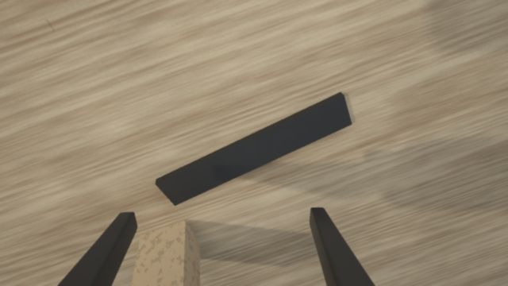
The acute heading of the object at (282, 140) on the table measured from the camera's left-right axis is 24 deg.
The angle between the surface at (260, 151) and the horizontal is 0 deg.
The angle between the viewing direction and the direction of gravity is 34 deg.
